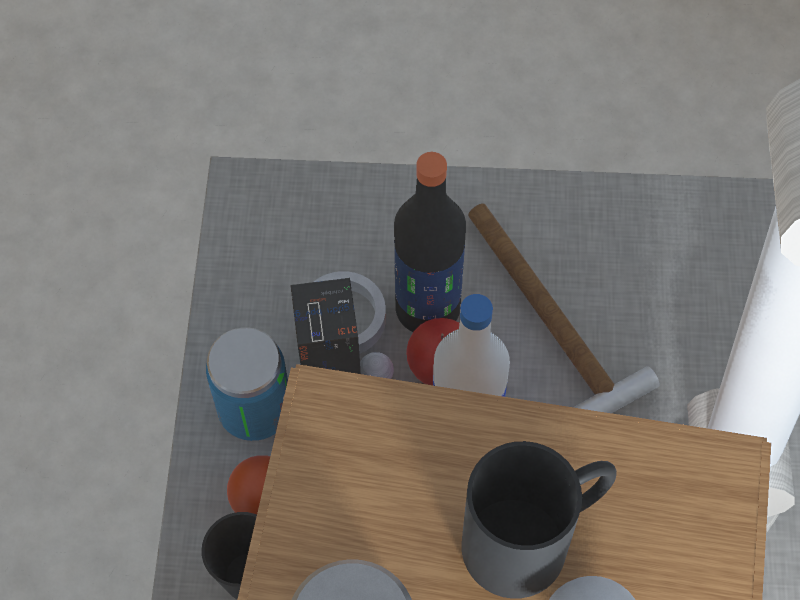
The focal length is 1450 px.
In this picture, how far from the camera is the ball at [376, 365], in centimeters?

161 centimetres

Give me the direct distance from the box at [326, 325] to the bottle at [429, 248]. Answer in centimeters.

14 centimetres

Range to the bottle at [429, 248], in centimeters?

150 centimetres

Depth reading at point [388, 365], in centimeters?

162 centimetres

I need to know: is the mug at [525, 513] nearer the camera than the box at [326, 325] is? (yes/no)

yes

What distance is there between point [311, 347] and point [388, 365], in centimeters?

17 centimetres

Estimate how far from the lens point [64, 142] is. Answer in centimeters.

284 centimetres

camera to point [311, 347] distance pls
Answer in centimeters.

146 centimetres

